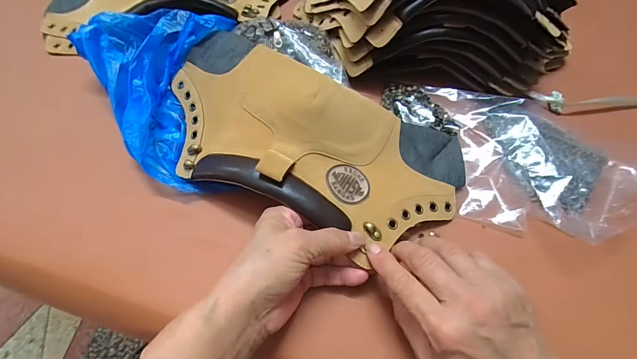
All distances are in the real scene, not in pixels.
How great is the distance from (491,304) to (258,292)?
0.14 metres

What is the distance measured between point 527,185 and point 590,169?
6.9 cm

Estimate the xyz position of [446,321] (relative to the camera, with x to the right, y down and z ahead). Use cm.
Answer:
(7.7, 8.5, 19.2)

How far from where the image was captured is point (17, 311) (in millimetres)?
1040

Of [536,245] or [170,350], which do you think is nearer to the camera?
[170,350]

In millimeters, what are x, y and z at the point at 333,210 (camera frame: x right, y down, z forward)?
(12, 25, 262)

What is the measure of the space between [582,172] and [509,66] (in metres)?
0.13

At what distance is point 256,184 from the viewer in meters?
0.26

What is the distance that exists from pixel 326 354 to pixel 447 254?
0.12 meters

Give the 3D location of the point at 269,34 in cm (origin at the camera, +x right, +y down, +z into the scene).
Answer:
(-5.1, -15.0, 33.3)

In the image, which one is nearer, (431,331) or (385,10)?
(431,331)

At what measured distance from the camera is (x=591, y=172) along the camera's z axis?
1.011 feet

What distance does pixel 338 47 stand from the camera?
0.36 meters

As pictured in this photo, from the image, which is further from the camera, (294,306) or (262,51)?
(262,51)

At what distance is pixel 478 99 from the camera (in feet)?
1.13

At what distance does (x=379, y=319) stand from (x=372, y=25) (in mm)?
270

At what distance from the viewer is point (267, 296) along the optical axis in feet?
0.68

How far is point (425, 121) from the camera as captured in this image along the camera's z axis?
0.33m

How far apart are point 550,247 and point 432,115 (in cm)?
16.7

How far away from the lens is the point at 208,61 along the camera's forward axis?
33.5 centimetres

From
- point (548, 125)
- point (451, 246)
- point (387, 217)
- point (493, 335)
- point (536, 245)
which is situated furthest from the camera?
point (548, 125)

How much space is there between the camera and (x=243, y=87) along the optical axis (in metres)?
0.30

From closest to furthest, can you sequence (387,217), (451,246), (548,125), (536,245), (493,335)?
(493,335) → (451,246) → (387,217) → (536,245) → (548,125)
